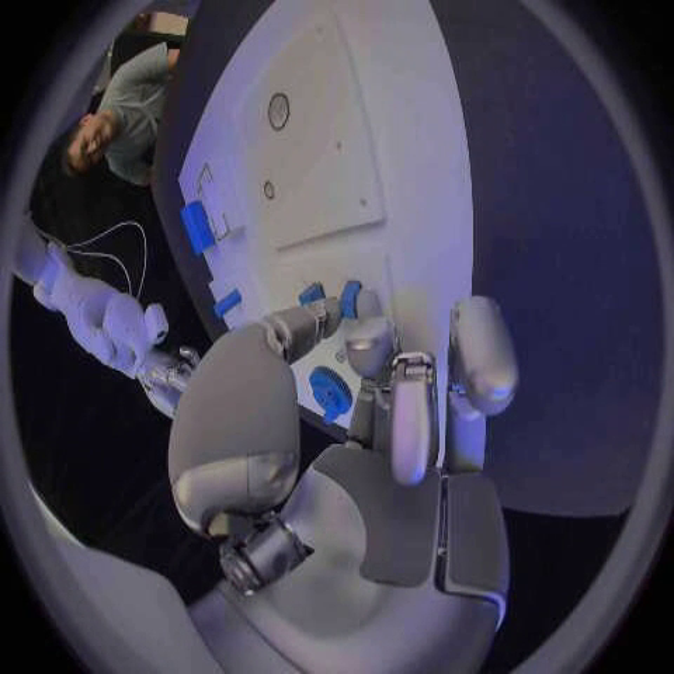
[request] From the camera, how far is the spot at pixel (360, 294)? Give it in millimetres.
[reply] 127 mm
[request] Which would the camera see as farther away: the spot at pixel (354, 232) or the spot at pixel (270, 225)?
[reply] the spot at pixel (270, 225)
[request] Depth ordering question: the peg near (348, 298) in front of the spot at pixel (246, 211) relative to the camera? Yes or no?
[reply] yes
